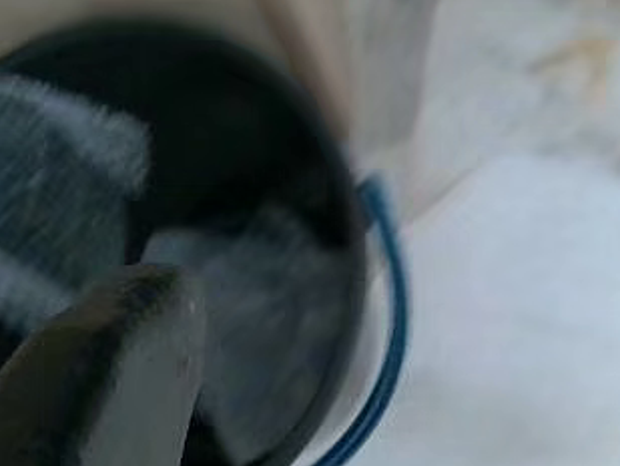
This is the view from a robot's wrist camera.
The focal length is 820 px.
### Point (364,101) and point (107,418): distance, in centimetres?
Approximately 69 centimetres

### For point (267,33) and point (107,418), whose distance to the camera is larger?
Point (267,33)

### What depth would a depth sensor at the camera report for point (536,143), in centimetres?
Approximately 70 centimetres

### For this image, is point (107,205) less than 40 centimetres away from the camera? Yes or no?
No

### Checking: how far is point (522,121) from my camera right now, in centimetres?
Approximately 70 centimetres

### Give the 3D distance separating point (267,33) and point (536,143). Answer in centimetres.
Approximately 27 centimetres

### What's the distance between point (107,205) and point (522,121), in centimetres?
Approximately 35 centimetres

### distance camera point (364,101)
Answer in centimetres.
Approximately 74 centimetres

